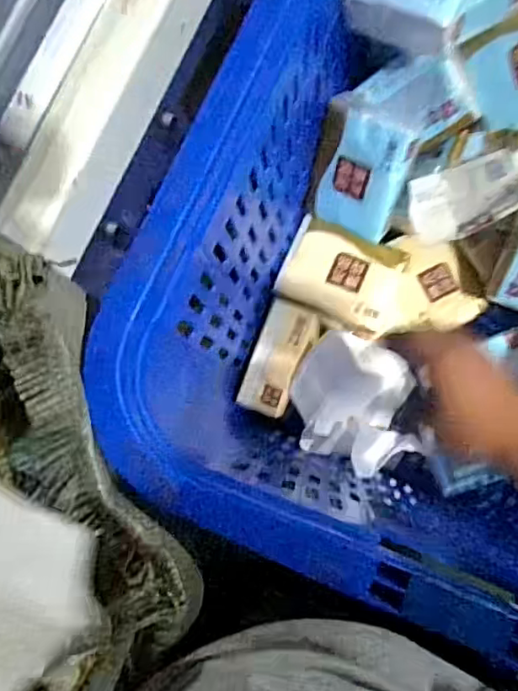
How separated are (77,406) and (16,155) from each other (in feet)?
0.55

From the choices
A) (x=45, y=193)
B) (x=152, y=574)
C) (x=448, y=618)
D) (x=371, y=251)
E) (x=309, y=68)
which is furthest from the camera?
(x=371, y=251)

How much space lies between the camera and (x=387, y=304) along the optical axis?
58.7 centimetres

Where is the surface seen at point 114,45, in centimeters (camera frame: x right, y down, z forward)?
(-9.3, -19.8, 39.6)

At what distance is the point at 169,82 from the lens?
448 mm

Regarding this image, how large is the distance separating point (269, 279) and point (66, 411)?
0.31m

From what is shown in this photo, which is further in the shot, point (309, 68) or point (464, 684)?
point (309, 68)

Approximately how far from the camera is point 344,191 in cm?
56.8

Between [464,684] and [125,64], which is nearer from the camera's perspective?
[464,684]

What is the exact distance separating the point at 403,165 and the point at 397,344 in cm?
18.6

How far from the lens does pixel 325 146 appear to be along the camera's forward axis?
23.02 inches

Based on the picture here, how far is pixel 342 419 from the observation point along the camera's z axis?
590 mm

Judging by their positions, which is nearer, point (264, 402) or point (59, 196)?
point (59, 196)

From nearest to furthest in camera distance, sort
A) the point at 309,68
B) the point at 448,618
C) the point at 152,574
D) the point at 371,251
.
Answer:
the point at 448,618
the point at 152,574
the point at 309,68
the point at 371,251

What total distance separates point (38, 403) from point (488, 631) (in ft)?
0.86

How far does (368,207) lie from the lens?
22.16 inches

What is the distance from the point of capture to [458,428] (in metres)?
0.36

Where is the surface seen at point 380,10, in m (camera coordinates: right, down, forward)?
(0.094, -0.256, 0.439)

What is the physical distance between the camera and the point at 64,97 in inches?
15.14

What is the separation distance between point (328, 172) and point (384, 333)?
172 millimetres

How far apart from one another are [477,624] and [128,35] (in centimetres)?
42.2

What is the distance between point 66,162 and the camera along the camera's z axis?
38.6cm

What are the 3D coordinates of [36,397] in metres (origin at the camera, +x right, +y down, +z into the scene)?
(-0.107, 0.026, 0.298)
